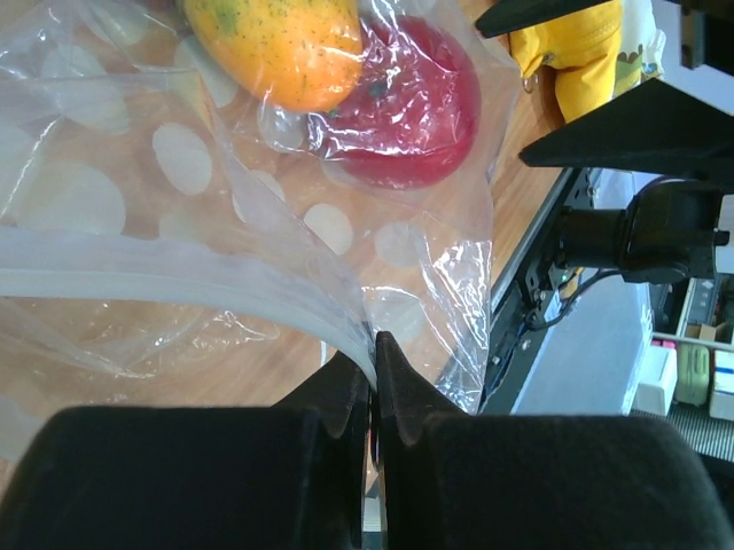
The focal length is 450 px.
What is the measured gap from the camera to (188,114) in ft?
0.595

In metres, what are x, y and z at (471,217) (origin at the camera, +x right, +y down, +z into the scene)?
(0.078, -0.050, 0.360)

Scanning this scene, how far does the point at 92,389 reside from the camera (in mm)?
171

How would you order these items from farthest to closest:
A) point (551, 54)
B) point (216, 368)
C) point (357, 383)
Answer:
point (551, 54) > point (216, 368) > point (357, 383)

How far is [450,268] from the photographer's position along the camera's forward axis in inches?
13.46

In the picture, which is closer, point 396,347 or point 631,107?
point 396,347

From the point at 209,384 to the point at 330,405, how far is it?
14.5 cm

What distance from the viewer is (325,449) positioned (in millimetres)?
42

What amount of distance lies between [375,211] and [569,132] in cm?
11.5

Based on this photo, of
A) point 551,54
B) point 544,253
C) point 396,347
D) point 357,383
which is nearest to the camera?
point 357,383

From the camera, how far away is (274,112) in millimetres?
202

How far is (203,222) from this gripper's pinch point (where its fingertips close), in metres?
0.094

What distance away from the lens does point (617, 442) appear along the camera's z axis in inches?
1.28

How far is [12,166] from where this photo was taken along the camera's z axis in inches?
5.64

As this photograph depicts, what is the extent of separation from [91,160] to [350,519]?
15.7 centimetres

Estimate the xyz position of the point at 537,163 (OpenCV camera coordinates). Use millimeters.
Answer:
(85, -60, 233)

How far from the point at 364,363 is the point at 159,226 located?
0.387 feet

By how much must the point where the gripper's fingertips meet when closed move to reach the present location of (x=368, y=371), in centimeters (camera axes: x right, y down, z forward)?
(0.0, 0.2, -4.8)

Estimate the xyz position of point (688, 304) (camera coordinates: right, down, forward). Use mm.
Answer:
(2896, 231, 4075)

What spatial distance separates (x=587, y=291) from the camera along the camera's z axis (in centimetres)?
58.5

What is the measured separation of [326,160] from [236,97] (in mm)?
58

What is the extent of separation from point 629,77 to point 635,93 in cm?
24.0

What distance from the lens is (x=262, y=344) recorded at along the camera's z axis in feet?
0.734

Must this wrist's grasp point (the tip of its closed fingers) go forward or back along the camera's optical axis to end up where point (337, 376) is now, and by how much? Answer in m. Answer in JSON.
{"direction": "back", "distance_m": 0.052}

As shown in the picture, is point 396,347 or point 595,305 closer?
point 396,347

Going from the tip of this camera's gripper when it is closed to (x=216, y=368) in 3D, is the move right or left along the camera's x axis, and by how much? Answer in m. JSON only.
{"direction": "left", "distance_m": 0.072}
